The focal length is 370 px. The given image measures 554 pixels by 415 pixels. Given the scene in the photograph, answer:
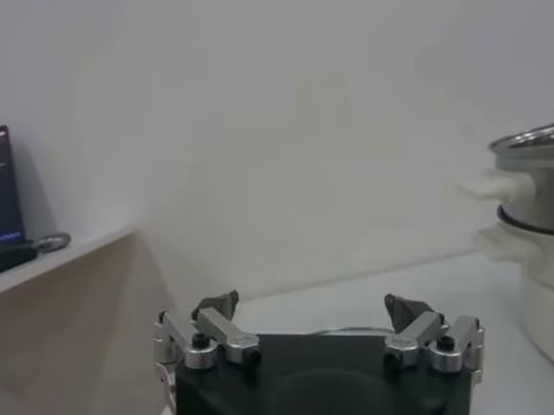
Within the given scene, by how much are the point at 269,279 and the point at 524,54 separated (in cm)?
61.9

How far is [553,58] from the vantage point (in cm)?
60.0

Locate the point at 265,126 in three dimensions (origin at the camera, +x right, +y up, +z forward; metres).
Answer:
(-0.020, 0.152, 0.704)

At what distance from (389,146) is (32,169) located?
0.736 m

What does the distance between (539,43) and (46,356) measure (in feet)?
3.962

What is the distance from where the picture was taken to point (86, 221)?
809 mm

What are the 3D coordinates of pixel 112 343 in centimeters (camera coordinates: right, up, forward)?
(-37.3, -30.9, 85.9)

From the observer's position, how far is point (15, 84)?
0.777 meters

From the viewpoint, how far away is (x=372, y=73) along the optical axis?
25.74 inches

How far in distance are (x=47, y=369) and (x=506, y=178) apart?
3.387ft

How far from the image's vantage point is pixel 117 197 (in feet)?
2.578

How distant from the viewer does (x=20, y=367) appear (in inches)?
35.97

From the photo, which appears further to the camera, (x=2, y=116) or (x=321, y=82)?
(x=2, y=116)

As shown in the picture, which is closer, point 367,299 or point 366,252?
point 367,299

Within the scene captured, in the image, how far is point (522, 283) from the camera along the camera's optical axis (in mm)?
378

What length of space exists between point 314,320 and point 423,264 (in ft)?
0.797

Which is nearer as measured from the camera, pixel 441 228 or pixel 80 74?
pixel 441 228

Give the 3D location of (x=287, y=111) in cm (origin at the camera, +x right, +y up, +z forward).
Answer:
(2.0, 17.9, 69.1)

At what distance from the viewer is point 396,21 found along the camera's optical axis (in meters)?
0.632

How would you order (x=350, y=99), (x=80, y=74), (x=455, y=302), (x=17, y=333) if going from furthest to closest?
(x=17, y=333) → (x=80, y=74) → (x=350, y=99) → (x=455, y=302)

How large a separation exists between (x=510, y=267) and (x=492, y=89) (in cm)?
30.8

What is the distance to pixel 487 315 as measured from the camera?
46.6 cm

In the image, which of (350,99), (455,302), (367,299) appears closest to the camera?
(455,302)
